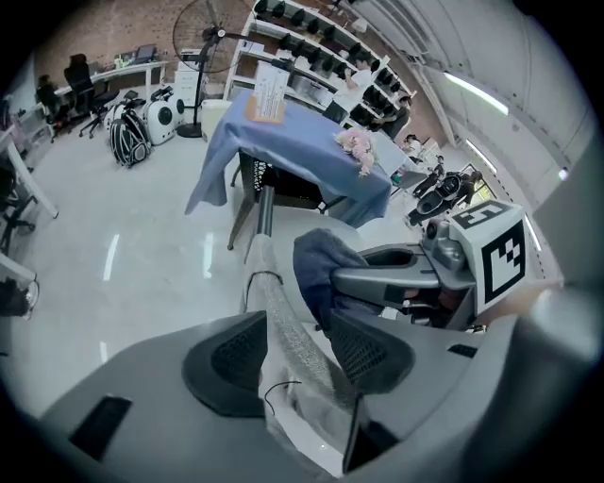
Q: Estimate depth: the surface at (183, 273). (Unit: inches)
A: 24.3 inches.
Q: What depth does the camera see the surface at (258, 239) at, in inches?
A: 6.3 inches.
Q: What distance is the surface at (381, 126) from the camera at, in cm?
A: 214.1 centimetres.
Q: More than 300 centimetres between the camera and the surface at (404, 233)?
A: No.
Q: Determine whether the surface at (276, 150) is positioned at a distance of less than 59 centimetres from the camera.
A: Yes.
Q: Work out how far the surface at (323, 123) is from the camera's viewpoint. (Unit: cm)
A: 57.0 centimetres.
